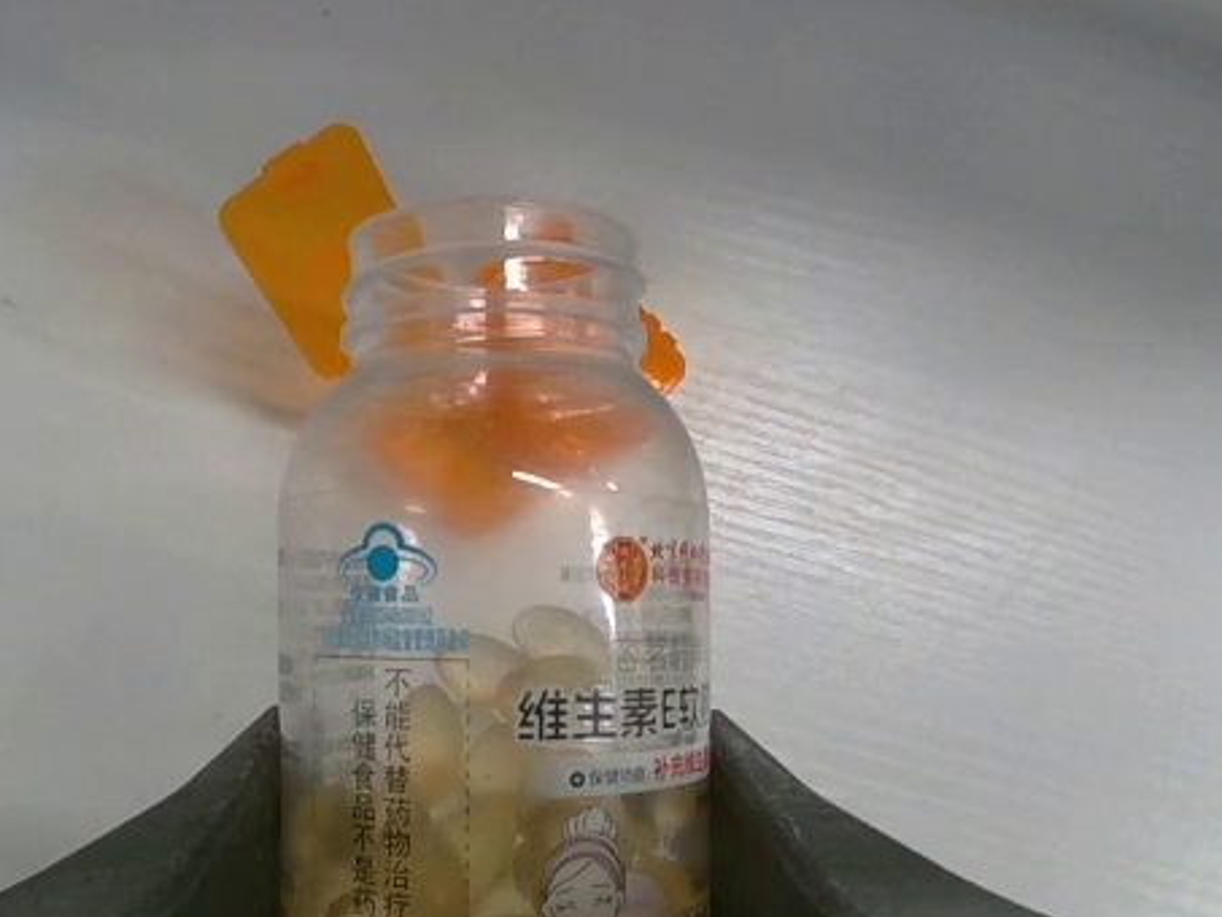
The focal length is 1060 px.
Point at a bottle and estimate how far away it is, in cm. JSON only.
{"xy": [497, 527], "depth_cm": 10.8}
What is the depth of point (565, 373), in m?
0.115
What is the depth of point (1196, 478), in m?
0.235
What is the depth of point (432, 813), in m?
0.106
